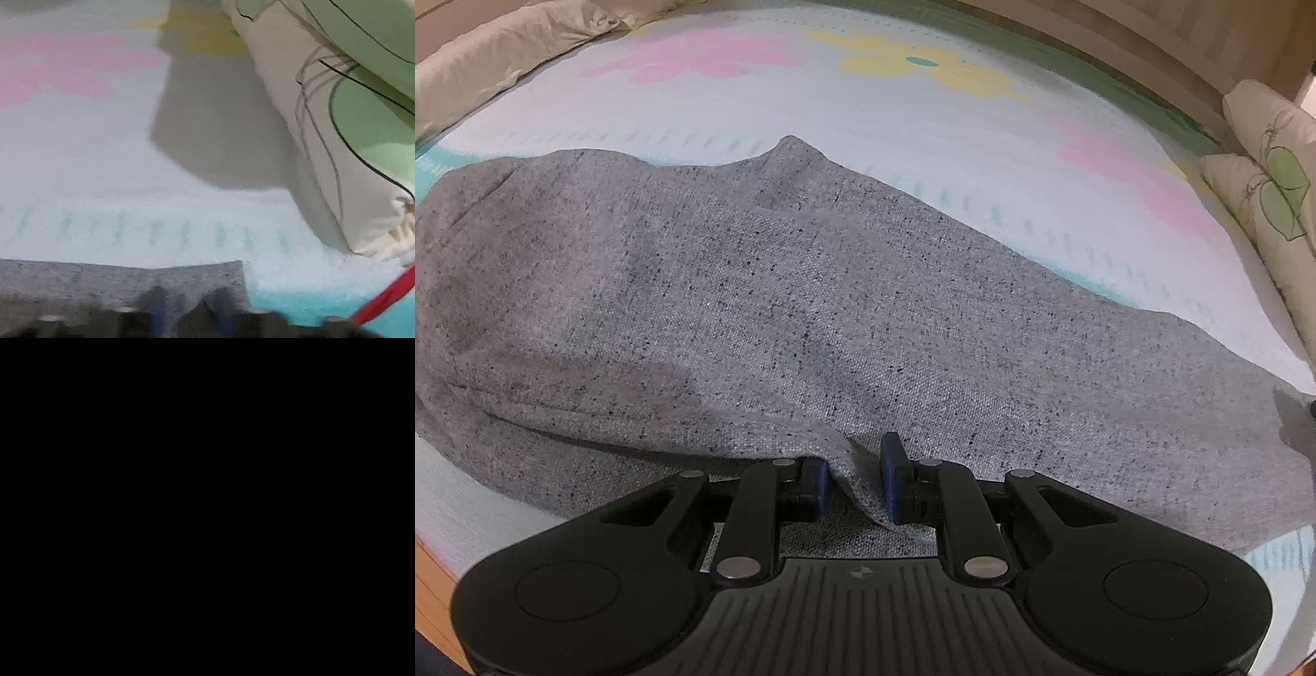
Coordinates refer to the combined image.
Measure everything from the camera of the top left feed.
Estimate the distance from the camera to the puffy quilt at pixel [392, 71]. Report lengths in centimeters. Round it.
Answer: 15 centimetres, roughly.
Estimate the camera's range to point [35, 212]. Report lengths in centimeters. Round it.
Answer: It's about 20 centimetres away.
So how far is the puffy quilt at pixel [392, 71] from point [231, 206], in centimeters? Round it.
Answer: That's roughly 13 centimetres.
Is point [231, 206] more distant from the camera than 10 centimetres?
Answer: yes
